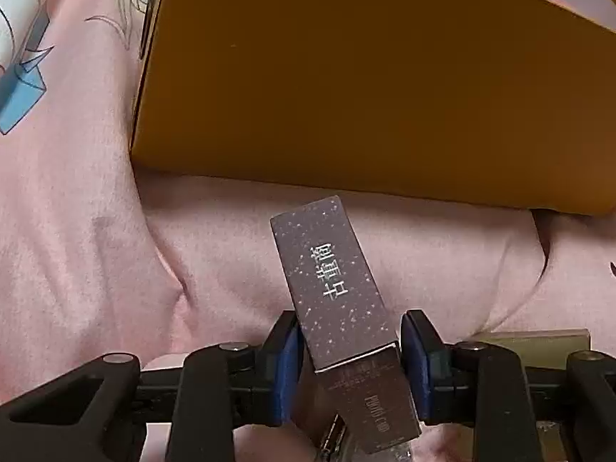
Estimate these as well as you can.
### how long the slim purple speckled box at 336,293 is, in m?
0.077 m.

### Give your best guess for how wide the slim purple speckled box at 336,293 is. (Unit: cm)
About 2.2 cm.

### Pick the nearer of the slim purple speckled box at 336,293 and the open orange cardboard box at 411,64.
The slim purple speckled box is nearer.

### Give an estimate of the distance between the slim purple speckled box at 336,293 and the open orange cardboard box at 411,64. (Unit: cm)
approx 9.6 cm

